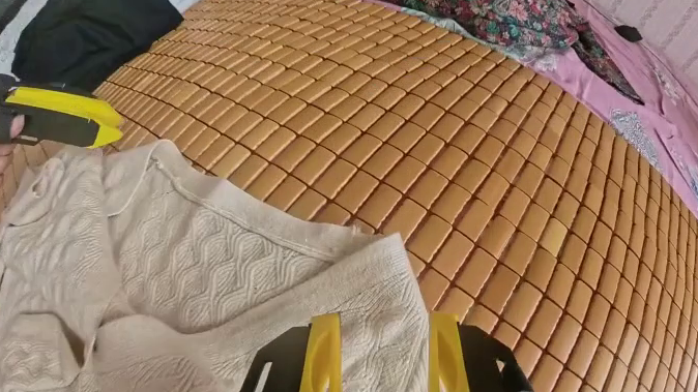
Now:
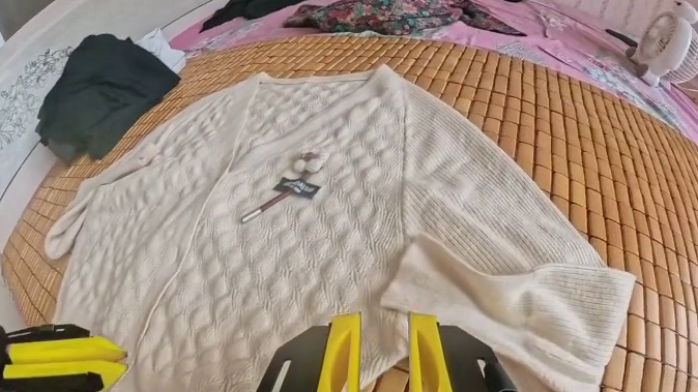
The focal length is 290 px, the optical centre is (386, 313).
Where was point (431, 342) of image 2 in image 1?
moved
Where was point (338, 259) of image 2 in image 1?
out of view
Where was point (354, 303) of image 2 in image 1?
out of view
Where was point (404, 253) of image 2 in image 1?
out of view
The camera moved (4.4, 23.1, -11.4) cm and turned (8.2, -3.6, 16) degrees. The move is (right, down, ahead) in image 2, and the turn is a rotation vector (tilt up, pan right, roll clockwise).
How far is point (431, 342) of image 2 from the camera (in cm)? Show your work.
Same point in image 1: it moved, so can't triangulate
Estimated depth ≈ 9.8 cm
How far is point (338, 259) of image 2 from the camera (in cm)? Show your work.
Same point in image 1: out of view, so can't triangulate
Estimated depth ≈ 26.8 cm
